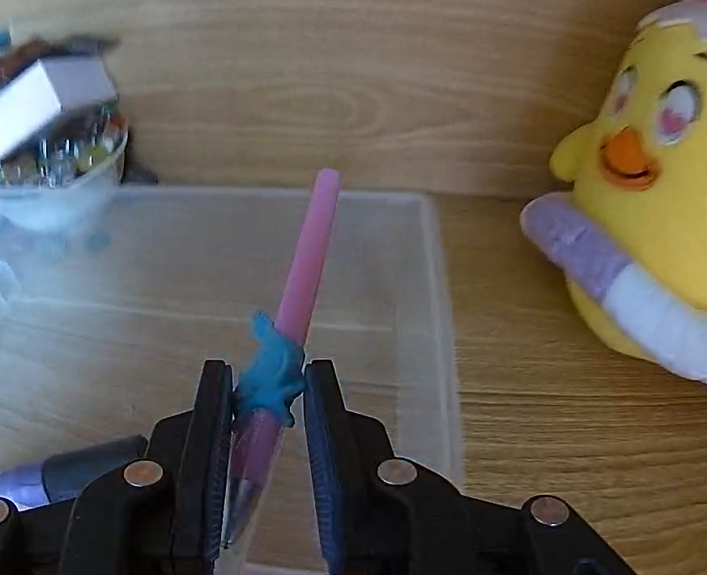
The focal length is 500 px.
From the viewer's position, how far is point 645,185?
0.616ft

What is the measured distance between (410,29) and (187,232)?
176mm

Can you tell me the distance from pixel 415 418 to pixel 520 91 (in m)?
0.207

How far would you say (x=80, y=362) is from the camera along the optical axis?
0.234 metres

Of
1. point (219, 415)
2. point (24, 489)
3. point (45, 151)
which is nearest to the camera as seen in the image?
point (219, 415)

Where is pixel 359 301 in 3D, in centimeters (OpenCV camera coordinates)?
(0.3, 0.7, 26.1)

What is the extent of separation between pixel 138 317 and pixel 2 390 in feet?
0.292

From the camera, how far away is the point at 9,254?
25.8 centimetres

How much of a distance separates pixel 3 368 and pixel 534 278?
313 millimetres

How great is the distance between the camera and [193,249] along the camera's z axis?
0.785 feet

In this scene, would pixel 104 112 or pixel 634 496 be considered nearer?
pixel 634 496

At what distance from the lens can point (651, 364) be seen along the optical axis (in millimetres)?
247

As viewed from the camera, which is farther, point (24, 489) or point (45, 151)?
point (45, 151)

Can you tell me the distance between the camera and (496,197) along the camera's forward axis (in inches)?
13.58

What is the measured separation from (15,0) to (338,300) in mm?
309

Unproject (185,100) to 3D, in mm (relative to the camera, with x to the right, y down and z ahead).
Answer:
(-112, -128, 309)

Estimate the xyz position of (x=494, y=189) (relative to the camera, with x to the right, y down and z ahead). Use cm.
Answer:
(10.2, -6.7, 34.1)

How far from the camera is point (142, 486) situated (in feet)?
0.226

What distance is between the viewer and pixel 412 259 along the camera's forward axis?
22.3 centimetres

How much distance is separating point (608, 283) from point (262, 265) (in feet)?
0.532

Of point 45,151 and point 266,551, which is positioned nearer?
point 266,551

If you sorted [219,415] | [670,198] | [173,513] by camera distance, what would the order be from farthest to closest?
[670,198], [219,415], [173,513]

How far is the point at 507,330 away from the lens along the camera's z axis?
26.4cm
